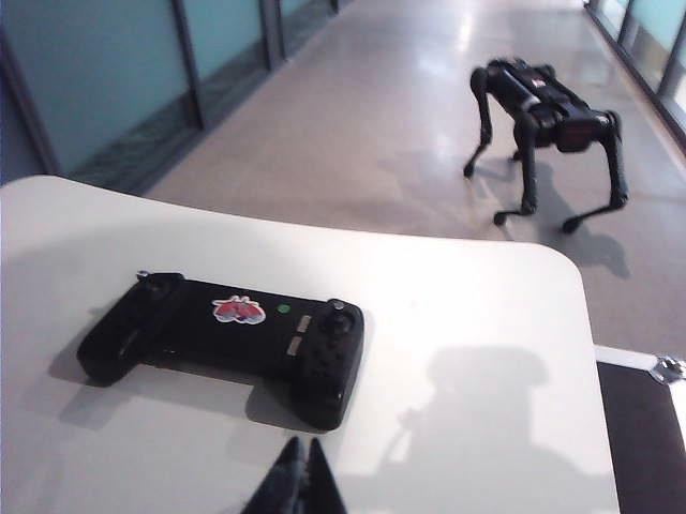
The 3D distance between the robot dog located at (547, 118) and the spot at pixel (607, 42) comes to 2.8 m.
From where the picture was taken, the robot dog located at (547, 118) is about 1.5 m away.
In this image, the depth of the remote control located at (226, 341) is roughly 0.4 m.
